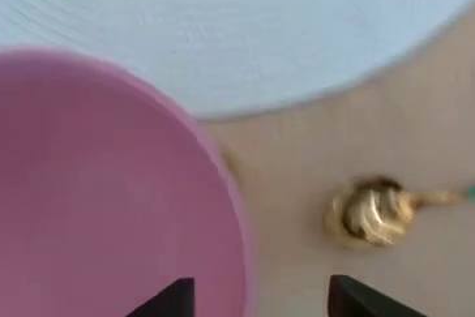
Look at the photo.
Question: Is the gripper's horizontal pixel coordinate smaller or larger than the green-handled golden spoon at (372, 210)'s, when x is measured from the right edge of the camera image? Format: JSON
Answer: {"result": "larger"}

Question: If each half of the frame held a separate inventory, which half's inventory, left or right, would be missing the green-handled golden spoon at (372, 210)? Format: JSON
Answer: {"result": "left"}

